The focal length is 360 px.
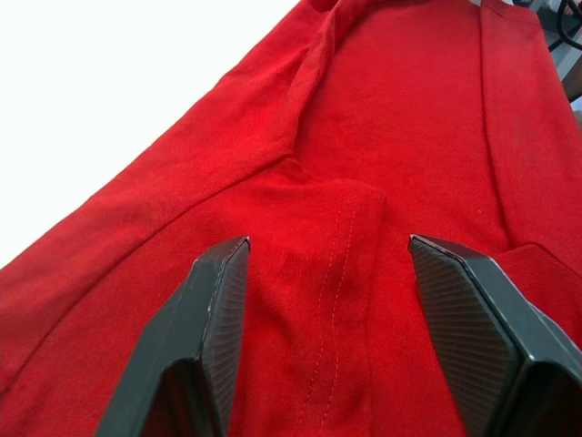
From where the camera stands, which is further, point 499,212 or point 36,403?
point 499,212

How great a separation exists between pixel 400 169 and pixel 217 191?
0.092 meters

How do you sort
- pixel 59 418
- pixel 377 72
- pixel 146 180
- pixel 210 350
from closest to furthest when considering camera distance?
pixel 210 350 < pixel 59 418 < pixel 146 180 < pixel 377 72

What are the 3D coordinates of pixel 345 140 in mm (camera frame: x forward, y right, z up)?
(179, 27, 38)

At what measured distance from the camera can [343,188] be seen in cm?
15.2

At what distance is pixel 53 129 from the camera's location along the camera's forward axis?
0.588 feet

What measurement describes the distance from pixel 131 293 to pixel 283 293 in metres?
0.049

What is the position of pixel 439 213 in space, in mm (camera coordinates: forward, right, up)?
(155, 65, 2)

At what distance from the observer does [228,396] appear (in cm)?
6.9

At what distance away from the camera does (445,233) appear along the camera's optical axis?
13.7 centimetres

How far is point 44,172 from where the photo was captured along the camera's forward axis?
158 millimetres

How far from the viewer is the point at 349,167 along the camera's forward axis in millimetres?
168

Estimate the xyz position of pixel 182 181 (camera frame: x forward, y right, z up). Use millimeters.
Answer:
(138, -42, 14)

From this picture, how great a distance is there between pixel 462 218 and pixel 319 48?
0.138 meters

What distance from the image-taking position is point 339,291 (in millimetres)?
122

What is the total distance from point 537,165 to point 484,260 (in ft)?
0.462

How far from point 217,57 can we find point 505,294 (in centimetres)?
22.3

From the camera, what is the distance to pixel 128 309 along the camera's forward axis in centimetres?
11.1

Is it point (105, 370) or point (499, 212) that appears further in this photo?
point (499, 212)

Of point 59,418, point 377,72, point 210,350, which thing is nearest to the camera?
point 210,350

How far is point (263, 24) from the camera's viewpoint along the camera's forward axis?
0.268 m

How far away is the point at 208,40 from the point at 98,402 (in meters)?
0.233

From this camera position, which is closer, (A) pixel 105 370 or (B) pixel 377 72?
(A) pixel 105 370
